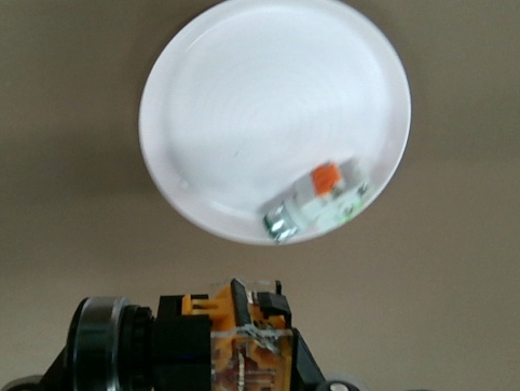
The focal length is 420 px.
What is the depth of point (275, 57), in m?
0.276
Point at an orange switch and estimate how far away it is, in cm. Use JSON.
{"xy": [192, 360], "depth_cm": 11.6}
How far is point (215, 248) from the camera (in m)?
0.365
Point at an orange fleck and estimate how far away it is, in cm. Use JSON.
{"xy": [325, 176], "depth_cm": 30.2}
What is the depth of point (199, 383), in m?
0.118
